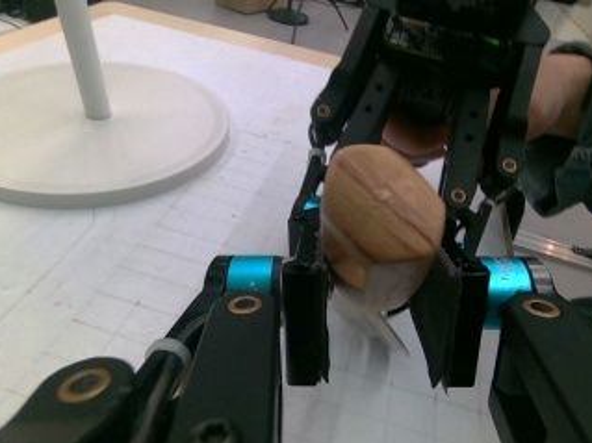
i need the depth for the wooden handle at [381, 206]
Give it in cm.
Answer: 8.0 centimeters.
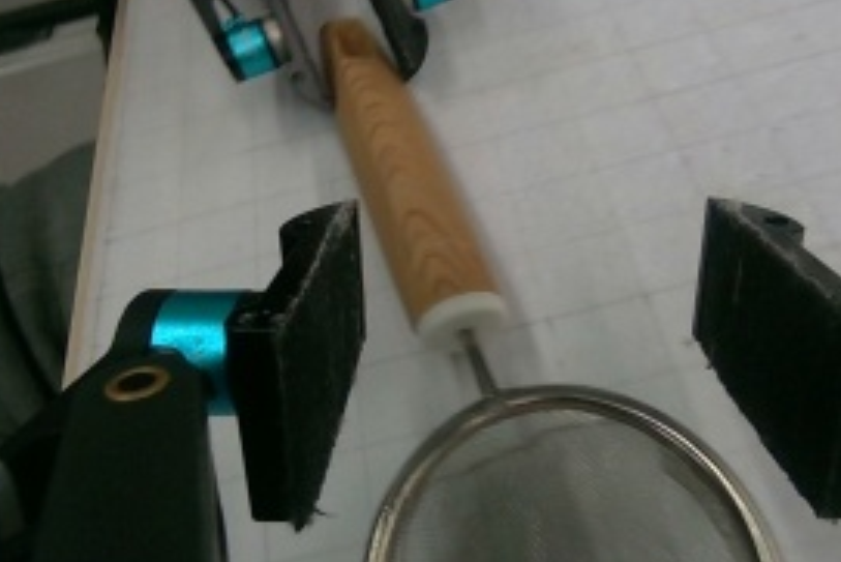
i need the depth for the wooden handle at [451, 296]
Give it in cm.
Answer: 14.0 centimeters.
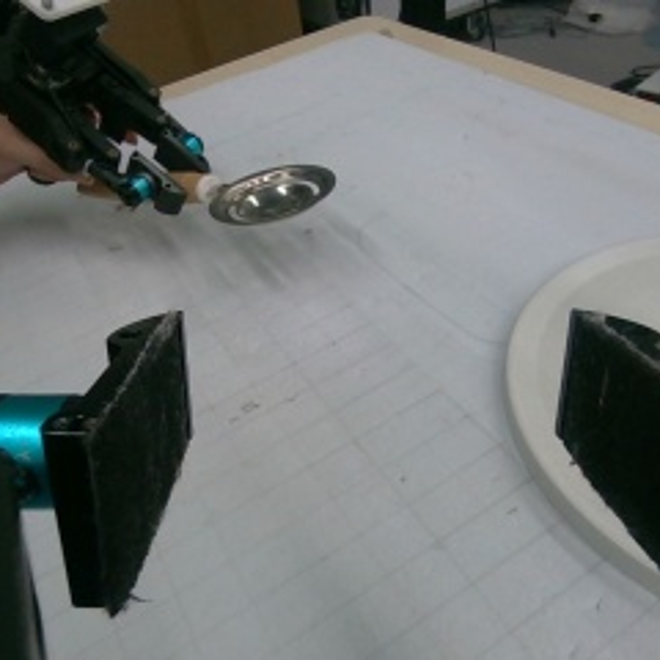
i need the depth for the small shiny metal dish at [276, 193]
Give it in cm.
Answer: 33.8 centimeters.
